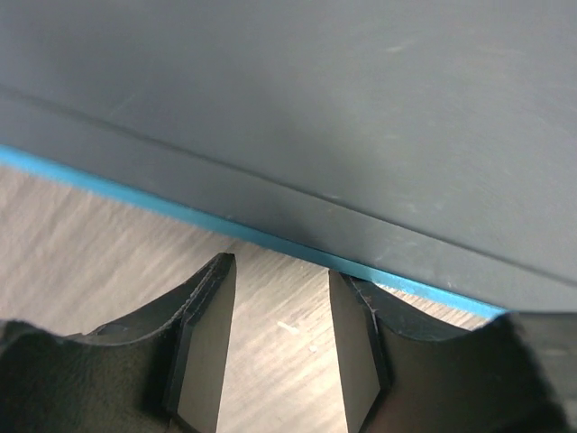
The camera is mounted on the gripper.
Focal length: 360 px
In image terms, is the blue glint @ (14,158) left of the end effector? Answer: Yes
